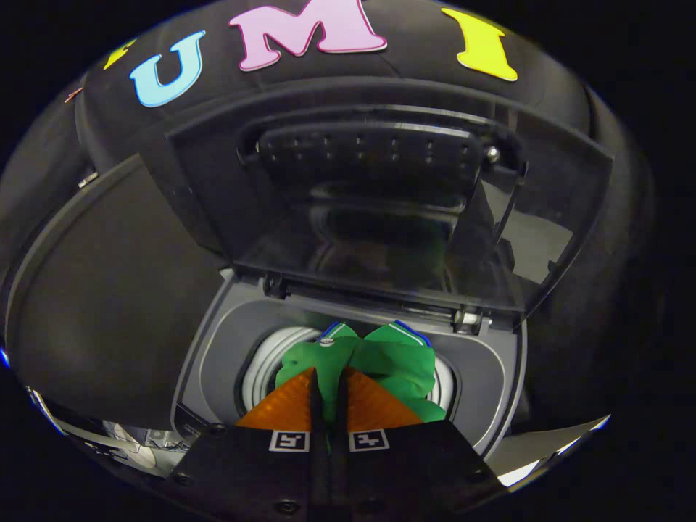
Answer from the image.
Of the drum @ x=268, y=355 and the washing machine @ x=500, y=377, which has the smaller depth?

washing machine

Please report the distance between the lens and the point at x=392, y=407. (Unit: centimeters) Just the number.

8.7

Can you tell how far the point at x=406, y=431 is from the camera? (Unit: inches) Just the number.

2.5

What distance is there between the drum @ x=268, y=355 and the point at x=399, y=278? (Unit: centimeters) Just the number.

20.2

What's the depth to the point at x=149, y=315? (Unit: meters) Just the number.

0.211

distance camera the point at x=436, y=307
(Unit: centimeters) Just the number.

22.2

